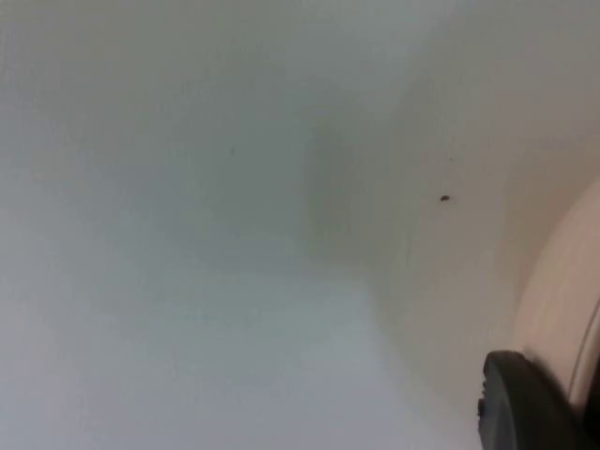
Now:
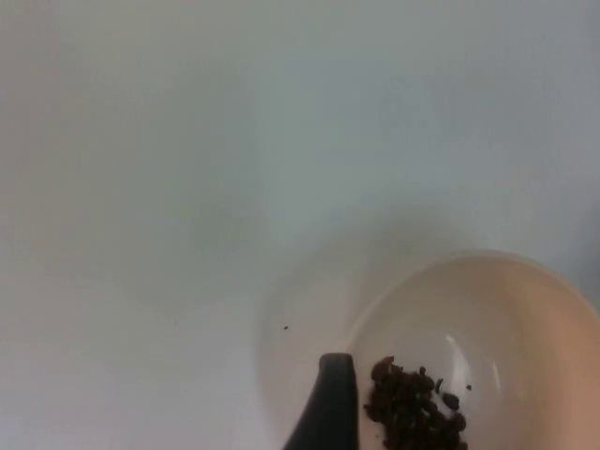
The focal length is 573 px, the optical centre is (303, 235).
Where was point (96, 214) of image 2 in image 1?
out of view
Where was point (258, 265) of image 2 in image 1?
[408, 70]
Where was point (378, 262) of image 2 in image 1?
out of view
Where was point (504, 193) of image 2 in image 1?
out of view
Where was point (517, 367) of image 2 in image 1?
out of view
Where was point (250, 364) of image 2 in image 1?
[362, 262]
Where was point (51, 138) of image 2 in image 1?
out of view
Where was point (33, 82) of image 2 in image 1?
out of view
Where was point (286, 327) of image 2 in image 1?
[440, 203]
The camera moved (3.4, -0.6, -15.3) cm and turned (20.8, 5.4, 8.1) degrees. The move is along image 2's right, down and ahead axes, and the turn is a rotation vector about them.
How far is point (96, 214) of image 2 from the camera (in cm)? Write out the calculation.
Match in image 1: out of view, so can't triangulate
Depth by eye ≈ 28.8 cm
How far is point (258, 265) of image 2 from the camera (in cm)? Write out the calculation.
Match in image 1: (408, 70)
Lens distortion: small
With the camera's turn undone = (408, 70) rotated by (-20.8, -5.4, -8.1) degrees = (341, 274)
Parallax in x = 341 - 258 = 83 px
Pixels from centre = 341 - 303 = 38 px
Depth = (focal length · move right - pixels from centre · move ahead) / parallax = (573 · 3.4 - 38 · (-15.3)) / 83 = (1948.2 - (-581.4)) / 83 = 2529.6 / 83 = 30.5 cm
